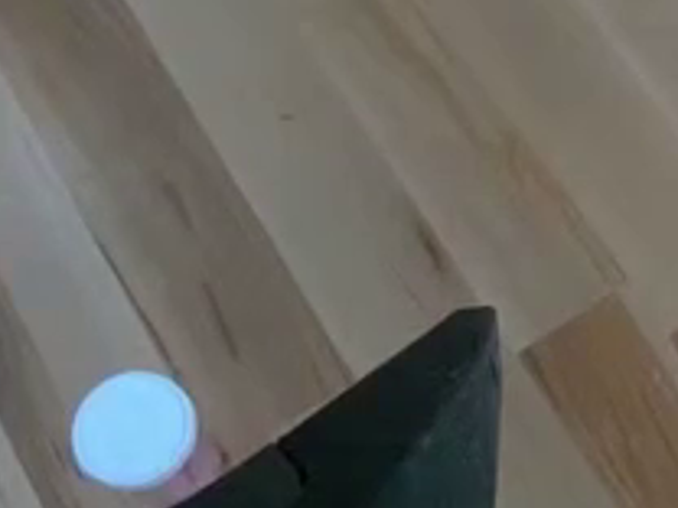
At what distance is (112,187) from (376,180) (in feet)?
0.261

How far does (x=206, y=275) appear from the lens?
34.0 centimetres

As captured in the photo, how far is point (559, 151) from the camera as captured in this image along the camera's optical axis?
13.68 inches

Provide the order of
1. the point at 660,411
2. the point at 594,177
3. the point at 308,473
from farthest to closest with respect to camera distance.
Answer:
the point at 594,177, the point at 660,411, the point at 308,473

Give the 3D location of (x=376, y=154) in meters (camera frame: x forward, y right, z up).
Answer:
(0.350, 0.013, 0.032)

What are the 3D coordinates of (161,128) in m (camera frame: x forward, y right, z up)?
(0.357, -0.054, 0.040)

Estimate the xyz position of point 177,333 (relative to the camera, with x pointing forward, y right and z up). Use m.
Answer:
(0.334, -0.045, -0.023)

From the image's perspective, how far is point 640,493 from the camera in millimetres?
311

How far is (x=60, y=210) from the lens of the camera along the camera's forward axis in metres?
0.349

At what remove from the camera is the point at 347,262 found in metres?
0.339

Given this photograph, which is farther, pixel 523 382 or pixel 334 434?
pixel 523 382

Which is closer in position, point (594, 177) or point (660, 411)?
point (660, 411)

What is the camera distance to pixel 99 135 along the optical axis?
35.7 centimetres

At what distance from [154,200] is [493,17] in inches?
5.00

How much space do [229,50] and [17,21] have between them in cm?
6.7

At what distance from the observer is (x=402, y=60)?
361 mm

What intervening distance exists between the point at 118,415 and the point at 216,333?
72mm

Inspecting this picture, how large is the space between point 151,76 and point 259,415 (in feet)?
0.384

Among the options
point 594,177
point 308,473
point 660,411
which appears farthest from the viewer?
point 594,177

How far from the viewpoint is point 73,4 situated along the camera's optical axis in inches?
14.68

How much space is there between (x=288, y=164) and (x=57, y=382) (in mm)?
91

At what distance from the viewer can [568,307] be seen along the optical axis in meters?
0.330
